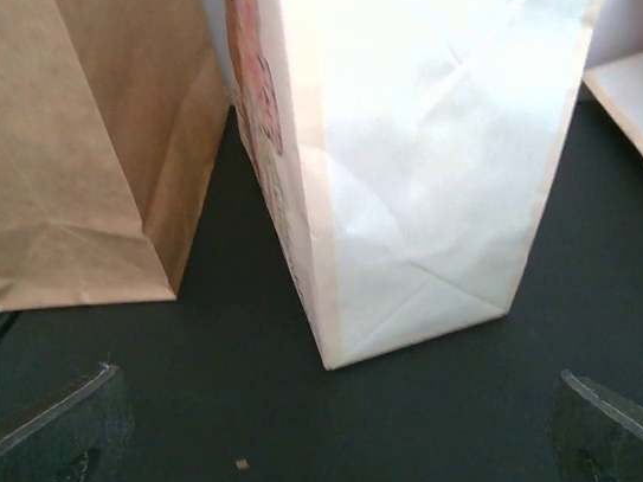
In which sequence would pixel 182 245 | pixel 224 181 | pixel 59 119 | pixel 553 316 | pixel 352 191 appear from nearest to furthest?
pixel 352 191 < pixel 59 119 < pixel 553 316 < pixel 182 245 < pixel 224 181

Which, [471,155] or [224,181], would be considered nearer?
[471,155]

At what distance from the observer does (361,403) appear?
0.762 feet

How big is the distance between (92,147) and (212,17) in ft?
0.897

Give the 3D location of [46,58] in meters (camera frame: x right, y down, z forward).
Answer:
(-0.113, -0.075, 0.193)

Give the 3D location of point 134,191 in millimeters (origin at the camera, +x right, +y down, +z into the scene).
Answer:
(-97, -26, 242)

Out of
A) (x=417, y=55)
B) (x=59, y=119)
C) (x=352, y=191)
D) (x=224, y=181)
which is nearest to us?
(x=417, y=55)

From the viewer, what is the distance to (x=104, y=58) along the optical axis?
21.5 cm

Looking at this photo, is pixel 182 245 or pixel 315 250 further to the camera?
pixel 182 245

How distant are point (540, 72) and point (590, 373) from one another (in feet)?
0.514

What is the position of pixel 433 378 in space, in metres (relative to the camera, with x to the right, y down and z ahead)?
(0.058, 0.071, 0.238)

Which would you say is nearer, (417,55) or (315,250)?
(417,55)

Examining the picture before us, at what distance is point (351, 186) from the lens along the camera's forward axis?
6.76 inches

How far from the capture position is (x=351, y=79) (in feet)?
0.475

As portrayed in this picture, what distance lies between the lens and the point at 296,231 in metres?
0.199

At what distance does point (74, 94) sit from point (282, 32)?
120 mm

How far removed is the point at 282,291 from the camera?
293 mm

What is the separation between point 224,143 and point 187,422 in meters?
0.266

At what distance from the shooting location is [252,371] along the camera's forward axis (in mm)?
252

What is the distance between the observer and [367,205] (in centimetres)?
17.9

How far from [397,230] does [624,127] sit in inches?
11.25

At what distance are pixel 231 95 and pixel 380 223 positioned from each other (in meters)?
0.340

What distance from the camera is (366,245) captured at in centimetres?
19.2
